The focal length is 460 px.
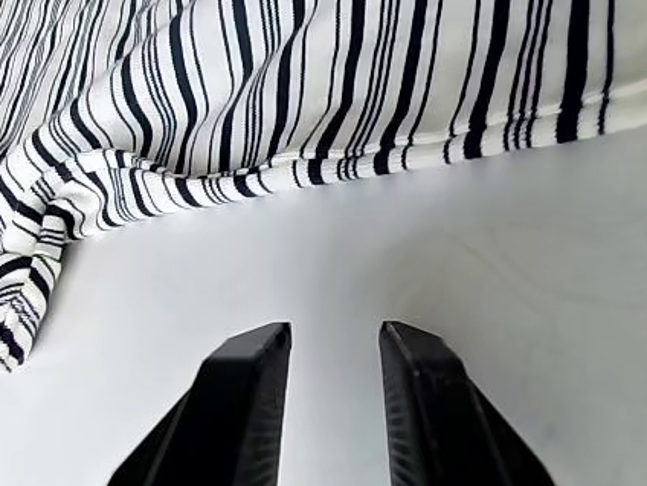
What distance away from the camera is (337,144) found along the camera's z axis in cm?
13.5

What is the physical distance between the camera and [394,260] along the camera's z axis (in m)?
0.114

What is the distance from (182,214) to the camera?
0.547ft

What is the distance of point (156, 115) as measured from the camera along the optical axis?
0.586ft

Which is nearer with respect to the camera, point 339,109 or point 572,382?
point 572,382

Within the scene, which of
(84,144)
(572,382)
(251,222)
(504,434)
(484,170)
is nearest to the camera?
(504,434)

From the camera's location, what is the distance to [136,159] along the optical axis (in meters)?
0.173

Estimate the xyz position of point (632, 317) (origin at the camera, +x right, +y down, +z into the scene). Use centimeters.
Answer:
(6.0, 1.4, 8.6)

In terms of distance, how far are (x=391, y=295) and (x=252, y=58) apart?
3.72 inches

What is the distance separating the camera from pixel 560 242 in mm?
97

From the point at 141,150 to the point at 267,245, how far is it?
7.4 centimetres

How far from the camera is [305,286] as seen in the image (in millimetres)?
125

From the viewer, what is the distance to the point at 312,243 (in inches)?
5.15

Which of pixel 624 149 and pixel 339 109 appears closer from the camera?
pixel 624 149

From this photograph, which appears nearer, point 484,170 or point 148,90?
point 484,170

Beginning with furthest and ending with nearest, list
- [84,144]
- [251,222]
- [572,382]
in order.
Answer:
[84,144] > [251,222] > [572,382]

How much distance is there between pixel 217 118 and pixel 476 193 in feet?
0.312

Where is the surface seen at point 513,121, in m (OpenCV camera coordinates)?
(0.044, -0.028, 0.110)

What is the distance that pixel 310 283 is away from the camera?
0.409ft

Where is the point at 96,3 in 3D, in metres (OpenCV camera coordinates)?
(-0.108, -0.113, 0.250)

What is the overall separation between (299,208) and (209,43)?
70 millimetres

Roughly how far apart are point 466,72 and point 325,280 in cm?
6.2

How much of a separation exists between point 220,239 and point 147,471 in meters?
0.099
